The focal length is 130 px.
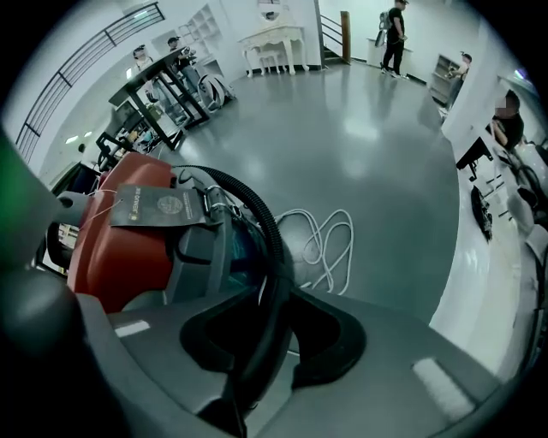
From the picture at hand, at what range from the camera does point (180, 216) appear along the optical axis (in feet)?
0.35

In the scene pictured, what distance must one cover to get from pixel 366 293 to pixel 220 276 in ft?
1.43

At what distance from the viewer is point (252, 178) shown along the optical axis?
0.59 metres

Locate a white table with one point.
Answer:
(272, 38)

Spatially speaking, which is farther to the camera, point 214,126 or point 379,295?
point 214,126

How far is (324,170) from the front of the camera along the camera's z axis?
0.52m

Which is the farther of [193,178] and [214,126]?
[214,126]

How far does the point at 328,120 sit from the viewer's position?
25.87 inches

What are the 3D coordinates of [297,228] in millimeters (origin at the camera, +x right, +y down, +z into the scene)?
(86, 22, 453)

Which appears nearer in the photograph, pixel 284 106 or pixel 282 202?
pixel 282 202

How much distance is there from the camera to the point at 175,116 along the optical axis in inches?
50.19

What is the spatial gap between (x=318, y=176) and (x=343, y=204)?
16.3 centimetres

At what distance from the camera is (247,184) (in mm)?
585

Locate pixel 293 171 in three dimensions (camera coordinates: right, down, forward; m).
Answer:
(0.089, -0.229, 0.554)

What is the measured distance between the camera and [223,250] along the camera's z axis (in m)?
0.13

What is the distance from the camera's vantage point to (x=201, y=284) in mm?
111

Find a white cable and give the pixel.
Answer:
(324, 240)

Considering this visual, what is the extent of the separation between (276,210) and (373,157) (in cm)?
53.8

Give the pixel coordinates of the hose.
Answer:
[272,257]

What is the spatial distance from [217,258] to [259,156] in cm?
64.9
